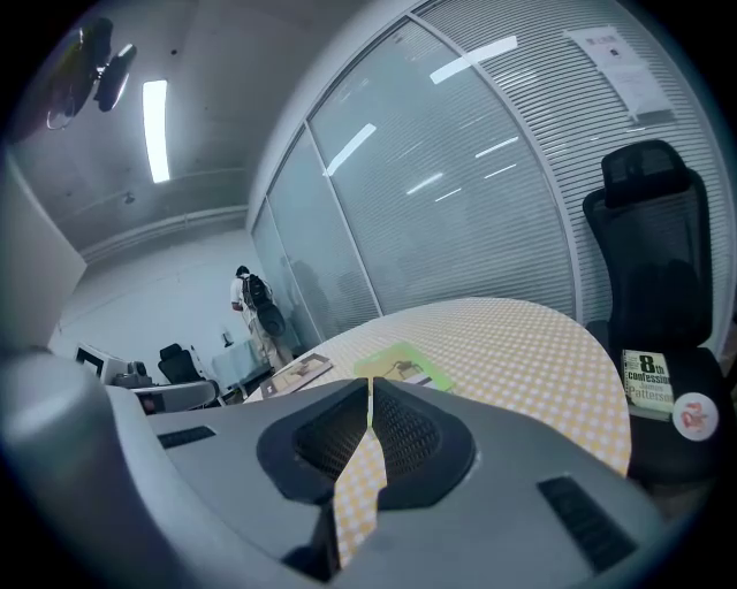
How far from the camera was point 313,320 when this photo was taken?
1946mm

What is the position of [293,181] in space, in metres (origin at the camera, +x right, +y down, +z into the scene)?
(-0.716, -1.043, 1.392)

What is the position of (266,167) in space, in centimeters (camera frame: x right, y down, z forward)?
(-121.1, -147.4, 161.2)

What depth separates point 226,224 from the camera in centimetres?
244.2

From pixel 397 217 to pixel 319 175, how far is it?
771 millimetres

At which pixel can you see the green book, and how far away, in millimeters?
[405,368], 349 millimeters

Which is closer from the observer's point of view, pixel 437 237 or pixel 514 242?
pixel 514 242

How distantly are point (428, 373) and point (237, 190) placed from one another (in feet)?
11.875

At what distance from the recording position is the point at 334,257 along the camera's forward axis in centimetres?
134.6

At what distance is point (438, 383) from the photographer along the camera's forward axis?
0.269 m

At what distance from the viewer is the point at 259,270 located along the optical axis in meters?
2.729

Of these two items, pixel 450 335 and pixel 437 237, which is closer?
pixel 450 335

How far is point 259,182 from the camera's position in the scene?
1.817 metres

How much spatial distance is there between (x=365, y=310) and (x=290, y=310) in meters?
1.501

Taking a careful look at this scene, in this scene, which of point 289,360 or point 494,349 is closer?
point 494,349

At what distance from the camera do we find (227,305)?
7.616 feet

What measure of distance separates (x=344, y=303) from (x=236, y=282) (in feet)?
5.156

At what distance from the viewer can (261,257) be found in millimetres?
2515

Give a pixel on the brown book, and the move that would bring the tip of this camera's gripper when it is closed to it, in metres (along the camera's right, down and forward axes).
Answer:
[297, 373], offset (-0.232, 0.214, 0.418)
